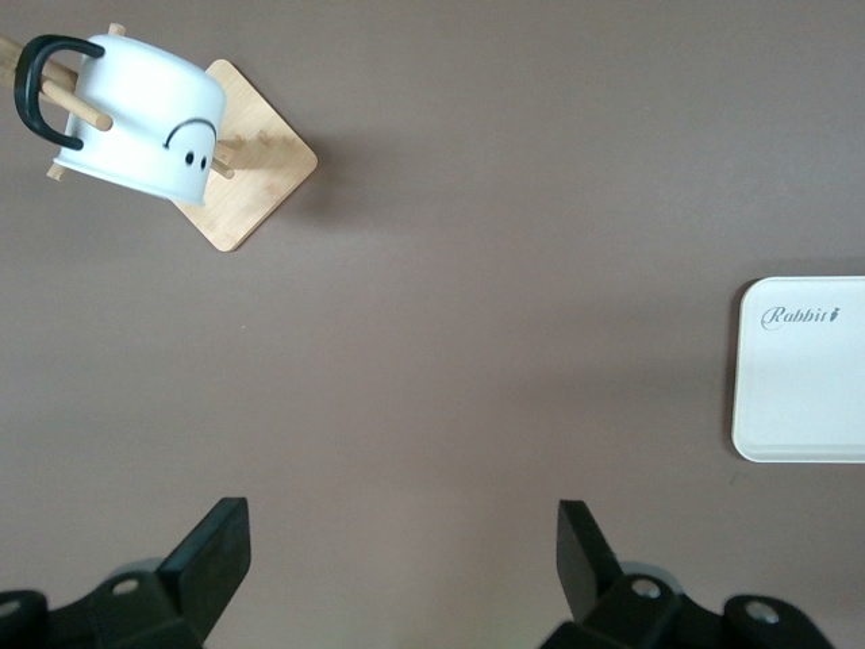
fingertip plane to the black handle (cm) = 14
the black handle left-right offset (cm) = left 21
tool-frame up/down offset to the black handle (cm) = up 21
